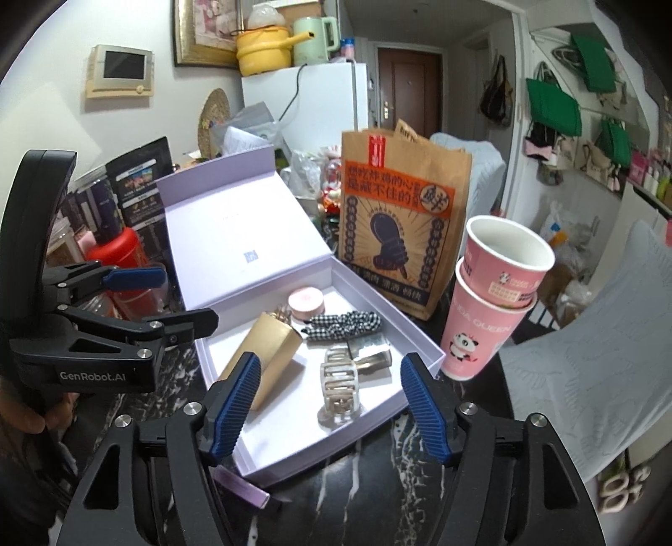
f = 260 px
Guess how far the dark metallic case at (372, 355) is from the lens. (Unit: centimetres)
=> 28.1cm from the camera.
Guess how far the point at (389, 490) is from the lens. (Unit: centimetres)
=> 18.6cm from the camera.
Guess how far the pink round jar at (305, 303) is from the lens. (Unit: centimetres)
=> 35.8cm from the camera.
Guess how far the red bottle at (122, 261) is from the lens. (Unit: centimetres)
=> 29.9cm from the camera.
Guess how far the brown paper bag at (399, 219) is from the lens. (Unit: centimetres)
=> 29.8cm from the camera.
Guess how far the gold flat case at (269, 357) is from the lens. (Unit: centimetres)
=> 25.2cm from the camera.
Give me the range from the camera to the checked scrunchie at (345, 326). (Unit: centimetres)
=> Its depth is about 32.8cm.
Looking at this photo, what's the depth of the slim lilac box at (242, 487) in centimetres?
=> It's 15.4cm away.
